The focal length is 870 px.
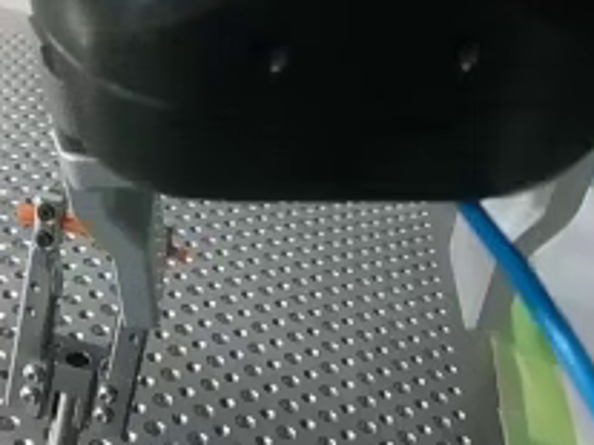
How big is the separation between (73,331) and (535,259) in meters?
0.371

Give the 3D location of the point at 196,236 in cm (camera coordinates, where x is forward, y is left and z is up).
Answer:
(54.3, 6.3, -0.9)

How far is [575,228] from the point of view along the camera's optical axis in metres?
0.737

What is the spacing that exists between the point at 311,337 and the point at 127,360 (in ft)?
0.897

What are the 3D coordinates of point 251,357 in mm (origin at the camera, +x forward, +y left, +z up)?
(448, 24, -70)

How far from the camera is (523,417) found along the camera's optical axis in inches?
18.51

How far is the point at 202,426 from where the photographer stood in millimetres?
391

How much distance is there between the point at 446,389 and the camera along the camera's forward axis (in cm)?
47.3

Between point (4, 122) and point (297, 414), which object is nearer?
point (297, 414)

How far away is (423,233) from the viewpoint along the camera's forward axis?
63.8 cm

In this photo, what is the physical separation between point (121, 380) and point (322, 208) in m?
0.423

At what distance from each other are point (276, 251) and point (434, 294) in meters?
0.105

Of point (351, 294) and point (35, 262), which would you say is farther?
point (351, 294)

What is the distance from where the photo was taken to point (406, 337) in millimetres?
508

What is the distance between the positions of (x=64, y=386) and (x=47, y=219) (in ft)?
0.154

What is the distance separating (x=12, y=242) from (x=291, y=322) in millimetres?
163

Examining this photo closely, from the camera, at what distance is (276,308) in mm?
496

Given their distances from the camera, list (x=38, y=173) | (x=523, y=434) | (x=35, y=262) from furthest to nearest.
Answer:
1. (x=38, y=173)
2. (x=523, y=434)
3. (x=35, y=262)

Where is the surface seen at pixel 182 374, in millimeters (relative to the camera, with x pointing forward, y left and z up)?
(419, 56, -74)

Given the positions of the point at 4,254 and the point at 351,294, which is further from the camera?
the point at 351,294

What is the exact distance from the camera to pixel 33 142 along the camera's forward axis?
1.958ft

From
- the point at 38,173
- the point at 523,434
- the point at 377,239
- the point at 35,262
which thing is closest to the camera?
the point at 35,262

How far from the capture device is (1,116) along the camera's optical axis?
61.7 centimetres
